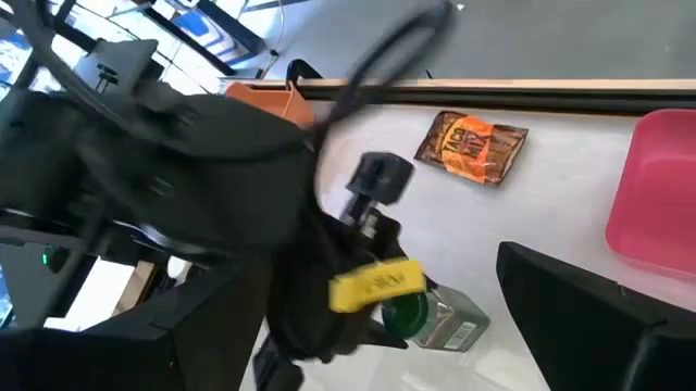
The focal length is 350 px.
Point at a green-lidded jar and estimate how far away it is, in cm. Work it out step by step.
Location: (436, 318)
Endpoints: (432, 349), (438, 286)
Span in the image = √((438 - 432)² + (349 - 286)²) = 63 px
Physical span ≈ 5.1 cm
Distance = focal length × physical span / span in the image = 350 × 5.1 / 63 = 28.3 cm
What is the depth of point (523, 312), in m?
0.092
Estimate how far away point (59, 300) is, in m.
0.837
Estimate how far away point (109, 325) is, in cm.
5.9
